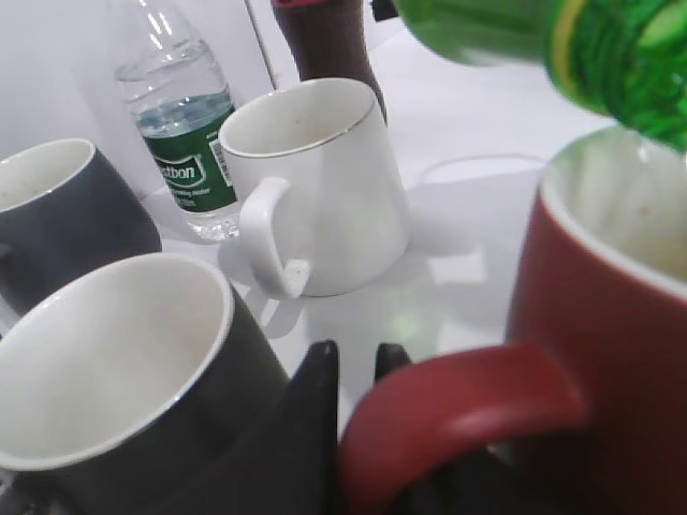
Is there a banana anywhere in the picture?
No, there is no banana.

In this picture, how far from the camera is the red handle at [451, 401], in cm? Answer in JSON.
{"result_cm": 7.0}

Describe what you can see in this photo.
Several mugs in white, red and dark grey stand on a white surface, seen from close up. Behind them are a clear plastic bottle with a green label and a dark brown bottle, and a shiny green object juts in at the top right. Dark gripper fingers show at the bottom edge.

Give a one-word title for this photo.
Mugs

